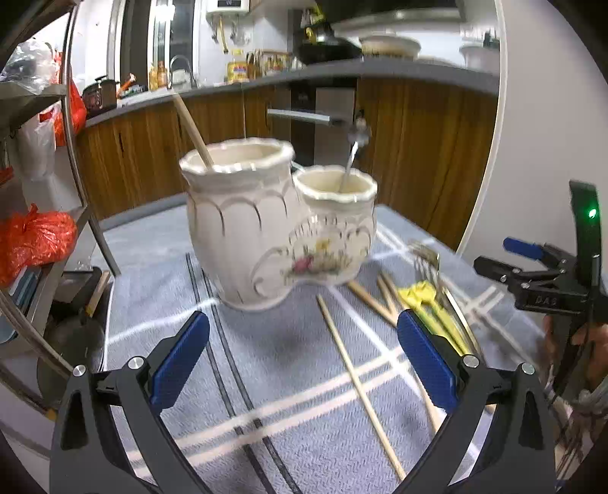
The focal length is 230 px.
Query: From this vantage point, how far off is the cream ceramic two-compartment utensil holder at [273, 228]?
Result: 155mm
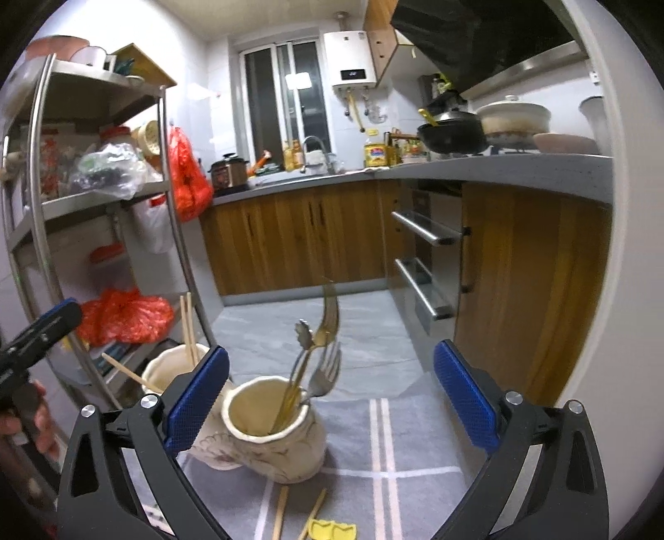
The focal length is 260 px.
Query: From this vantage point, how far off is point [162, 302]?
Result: 677mm
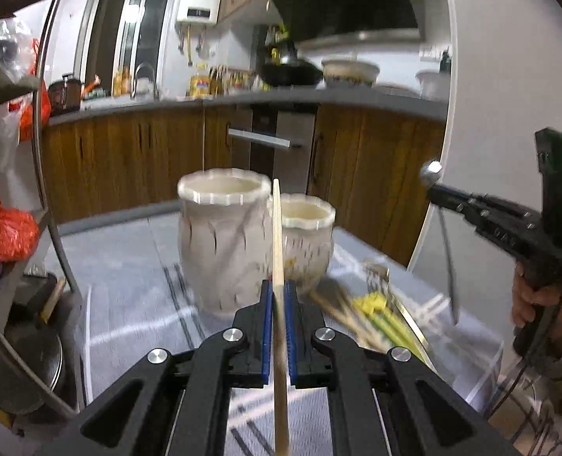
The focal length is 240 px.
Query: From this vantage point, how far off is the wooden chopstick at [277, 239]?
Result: 149mm
